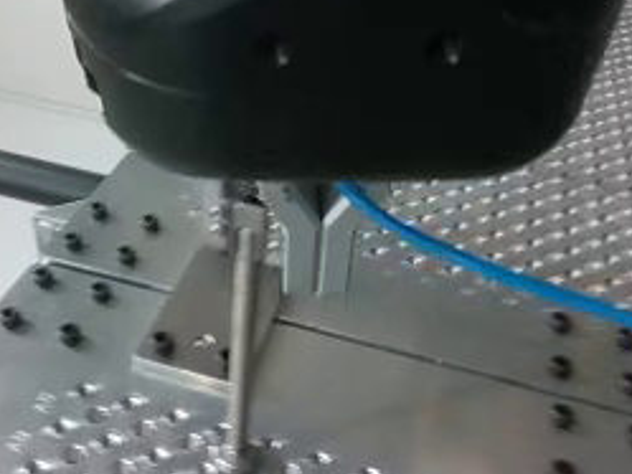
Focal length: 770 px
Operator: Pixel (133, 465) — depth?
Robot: 294 millimeters
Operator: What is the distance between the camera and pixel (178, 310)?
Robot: 357 millimeters
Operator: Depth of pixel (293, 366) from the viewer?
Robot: 344 millimeters
